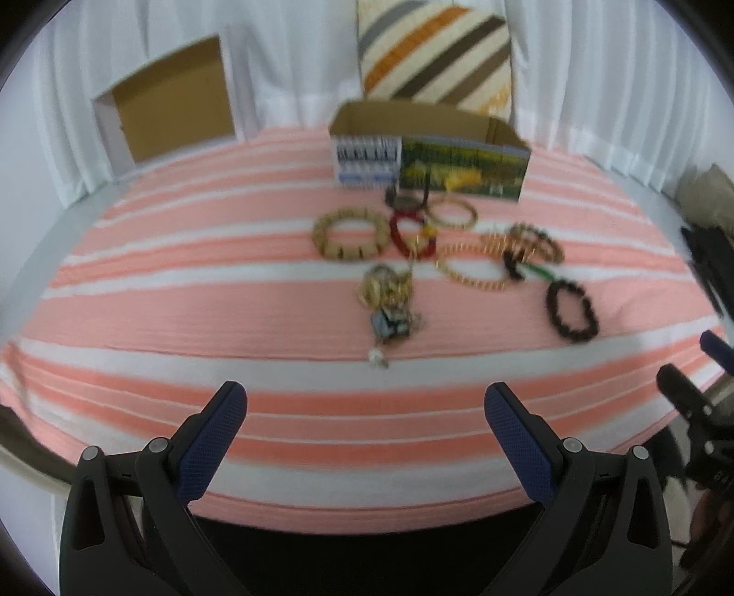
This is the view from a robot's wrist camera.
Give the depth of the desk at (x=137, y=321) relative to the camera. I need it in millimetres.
220 mm.
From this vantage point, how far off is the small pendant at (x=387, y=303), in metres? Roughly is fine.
0.23 m.
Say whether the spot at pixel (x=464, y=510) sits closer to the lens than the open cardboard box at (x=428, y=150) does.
Yes.
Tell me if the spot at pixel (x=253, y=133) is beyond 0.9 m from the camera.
No.
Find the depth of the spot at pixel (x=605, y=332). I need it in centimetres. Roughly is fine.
20 cm.
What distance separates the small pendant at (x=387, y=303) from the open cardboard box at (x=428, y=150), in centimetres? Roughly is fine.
21 cm.
